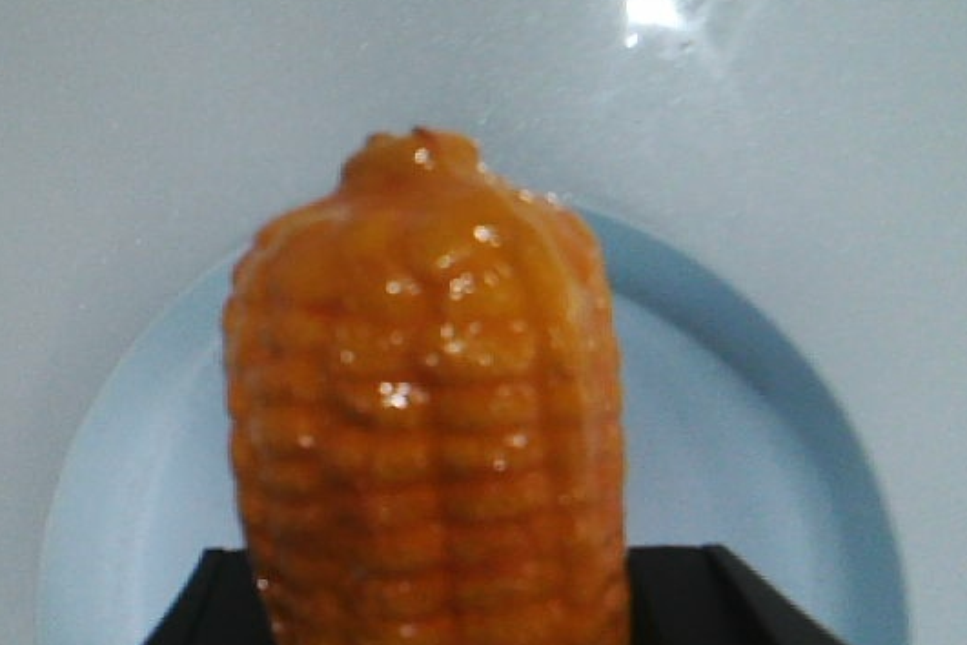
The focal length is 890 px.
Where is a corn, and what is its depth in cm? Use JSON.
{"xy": [421, 345], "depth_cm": 8.1}
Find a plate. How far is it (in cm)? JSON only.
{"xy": [743, 458], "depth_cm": 20.6}
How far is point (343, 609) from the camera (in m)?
0.09
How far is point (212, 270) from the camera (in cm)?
21.6
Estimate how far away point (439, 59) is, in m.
0.22
